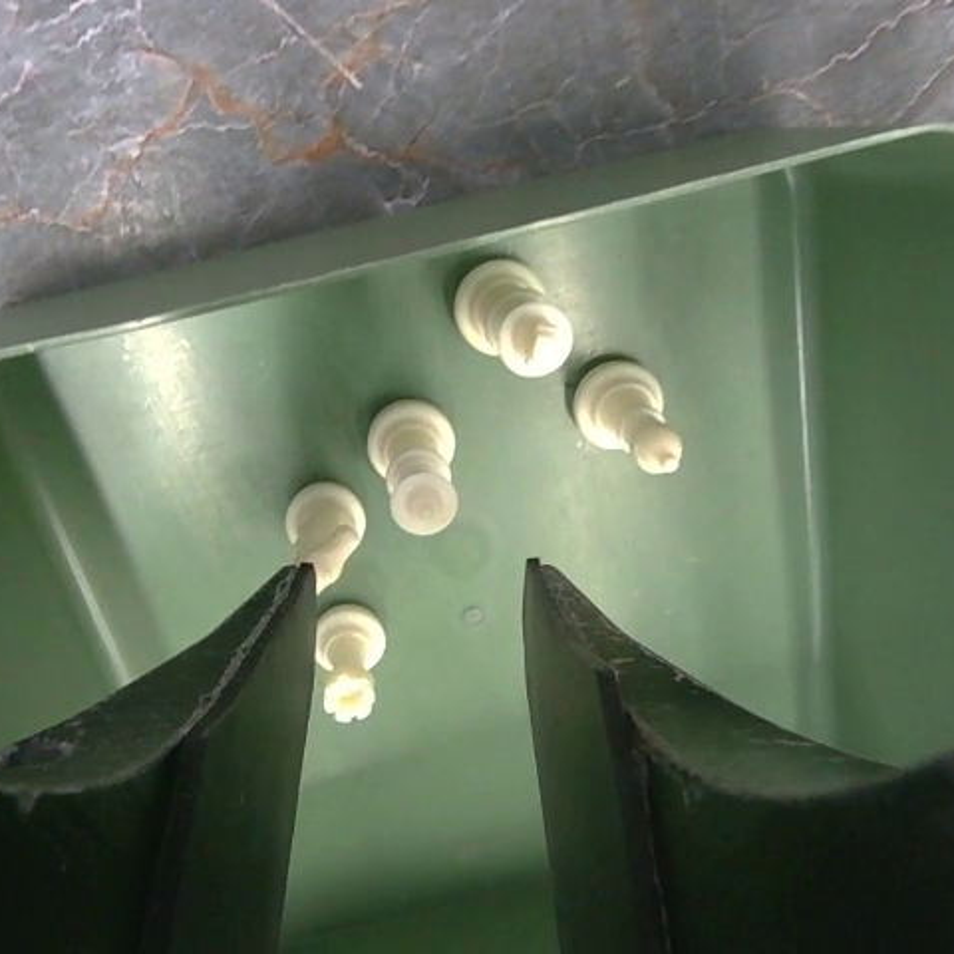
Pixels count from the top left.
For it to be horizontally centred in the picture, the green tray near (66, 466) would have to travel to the right.
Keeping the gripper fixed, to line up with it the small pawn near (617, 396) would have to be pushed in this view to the left.
